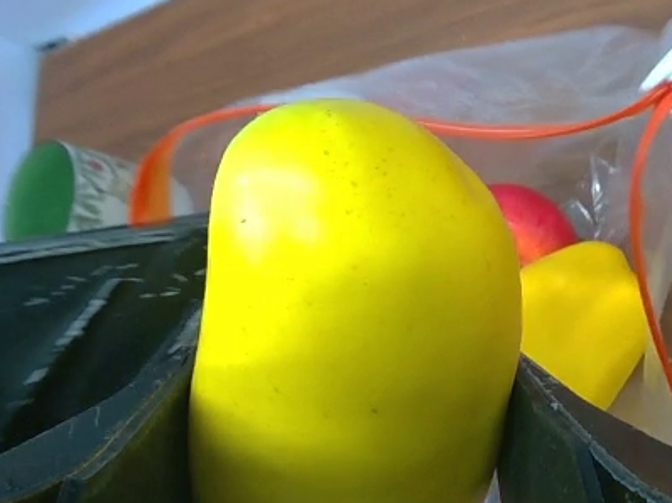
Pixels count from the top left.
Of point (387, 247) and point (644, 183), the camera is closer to point (387, 247).
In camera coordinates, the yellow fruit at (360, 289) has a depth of 0.097 meters.
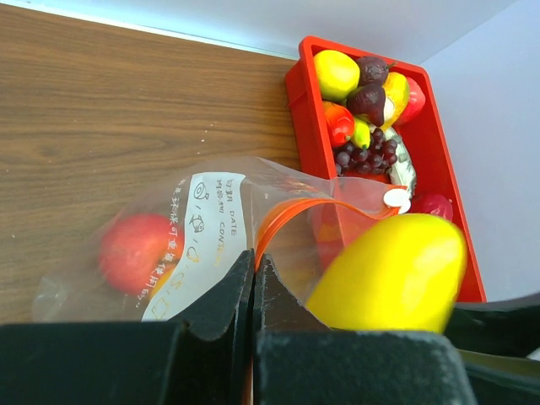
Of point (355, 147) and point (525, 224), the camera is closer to point (355, 147).
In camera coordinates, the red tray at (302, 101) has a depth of 0.463 meters.
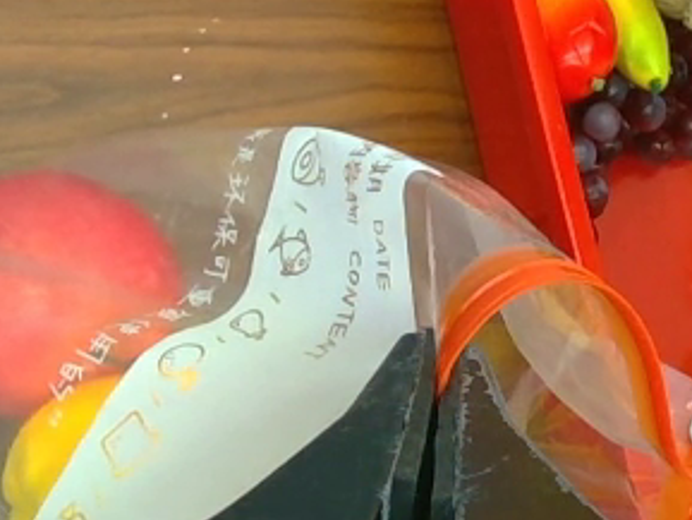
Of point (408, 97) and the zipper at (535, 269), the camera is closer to the zipper at (535, 269).
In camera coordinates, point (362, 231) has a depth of 0.180 meters.
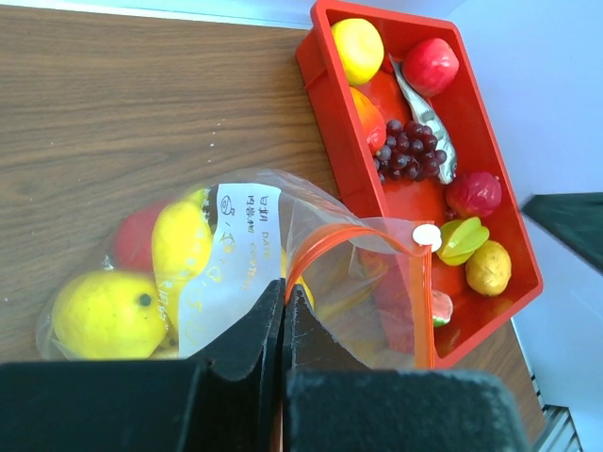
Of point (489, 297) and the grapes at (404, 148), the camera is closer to the grapes at (404, 148).
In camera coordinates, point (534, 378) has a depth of 0.672 meters.
